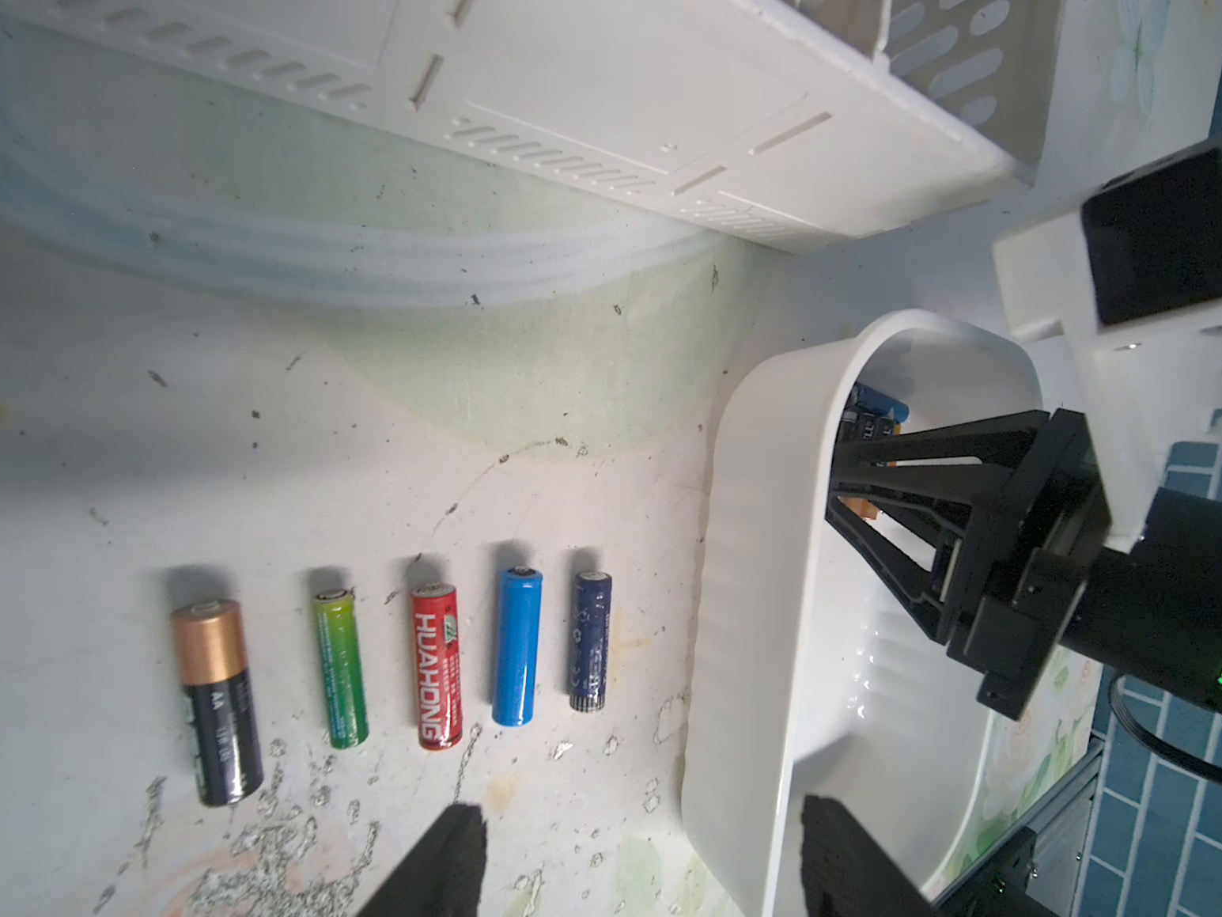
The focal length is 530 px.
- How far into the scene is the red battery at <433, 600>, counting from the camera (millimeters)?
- Depth: 158 mm.
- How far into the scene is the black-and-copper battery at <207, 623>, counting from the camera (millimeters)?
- Depth: 129 mm.
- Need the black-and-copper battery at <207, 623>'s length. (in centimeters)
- close to 5.0 cm
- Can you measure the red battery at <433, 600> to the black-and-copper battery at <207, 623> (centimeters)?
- About 5.2 cm, straight-line.
